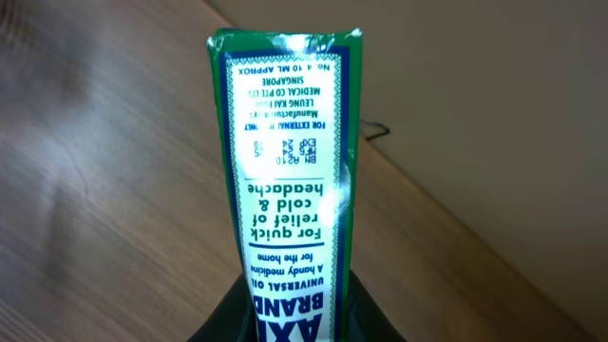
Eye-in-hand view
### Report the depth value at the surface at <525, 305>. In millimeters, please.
Somewhere near 611 mm.

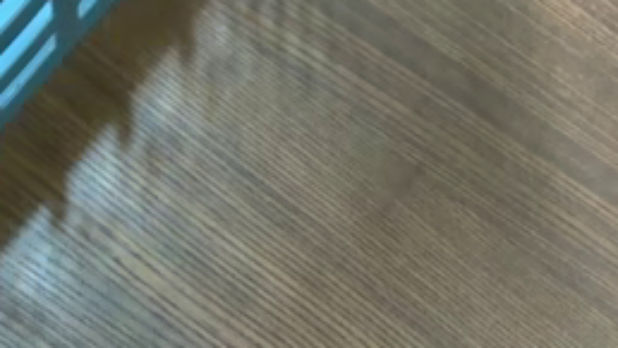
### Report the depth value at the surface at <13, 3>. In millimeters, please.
Somewhere near 192 mm.

